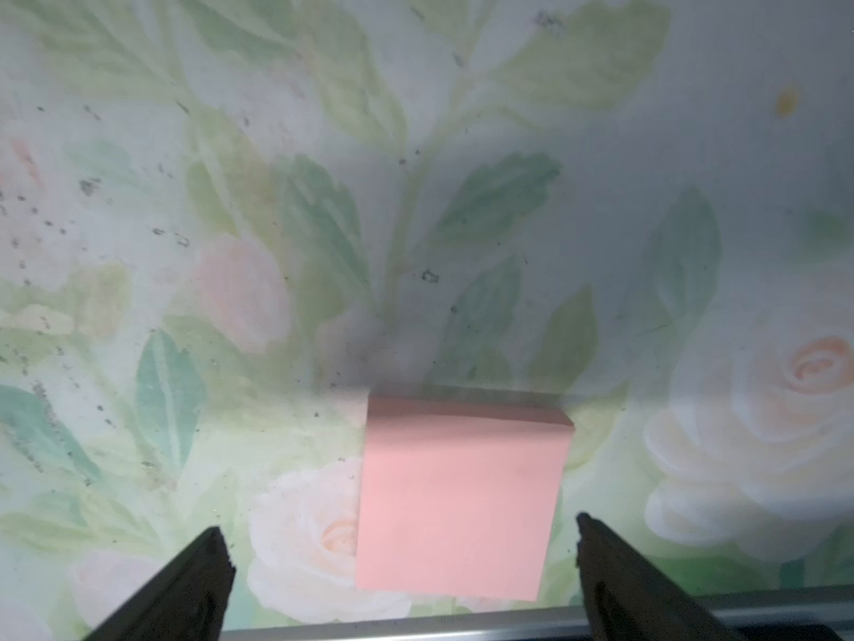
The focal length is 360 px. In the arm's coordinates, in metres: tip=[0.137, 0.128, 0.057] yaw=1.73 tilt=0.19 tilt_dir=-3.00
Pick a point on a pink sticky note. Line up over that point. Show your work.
Pink sticky note: at (461, 475)
Spot straight below the gripper: (395, 446)
Offset right in the image ≈ 0.025 m
Offset up in the image ≈ -0.011 m
Image right, in the arm's axes = (cos(yaw), sin(yaw)) = (cos(1.73), sin(1.73)) = (-0.159, 0.987)
Image up, in the arm's axes = (-sin(yaw), cos(yaw)) = (-0.987, -0.159)
Move = offset right × image right + offset up × image up = 0.025 × (-0.159, 0.987) + (-0.011) × (-0.987, -0.159) = (0.007, 0.026) m
Target = tip + move = (0.137, 0.128) + (0.007, 0.026) = (0.144, 0.154) m
Distance to move = √(0.007² + 0.026²) = 0.027 m
Lined up already (within 0.02 m)? 0.027 ≥ 0.02, so no
